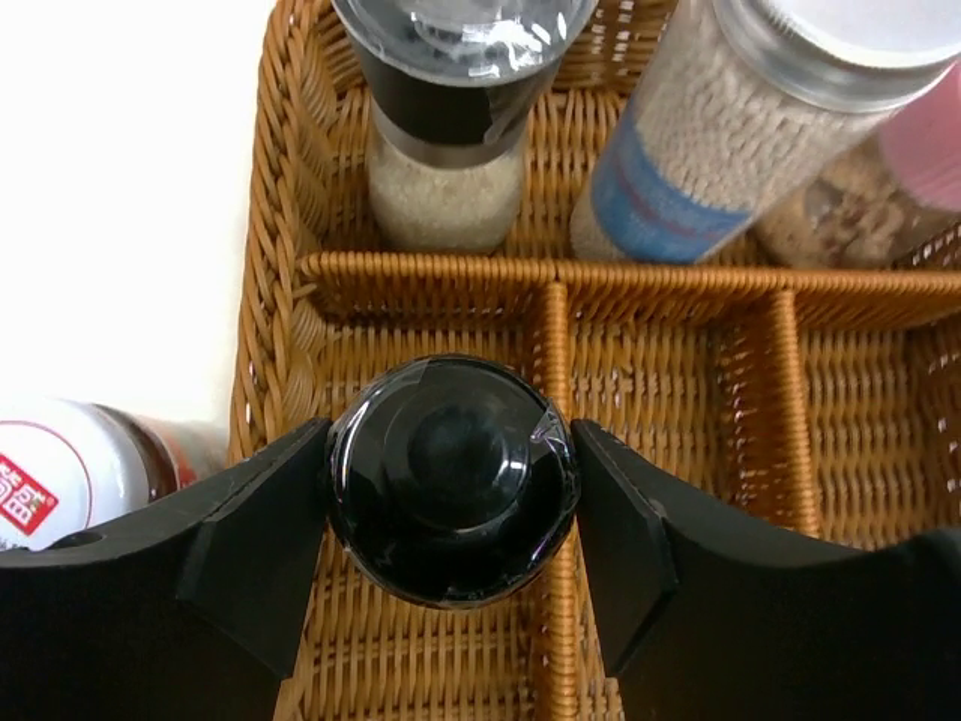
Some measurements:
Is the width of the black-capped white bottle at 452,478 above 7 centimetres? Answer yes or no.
No
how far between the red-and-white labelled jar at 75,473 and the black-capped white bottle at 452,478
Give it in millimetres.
103 millimetres
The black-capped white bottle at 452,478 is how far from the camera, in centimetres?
11.7 centimetres
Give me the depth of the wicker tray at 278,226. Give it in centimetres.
19.9 centimetres
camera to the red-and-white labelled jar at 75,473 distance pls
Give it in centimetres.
14.9 centimetres
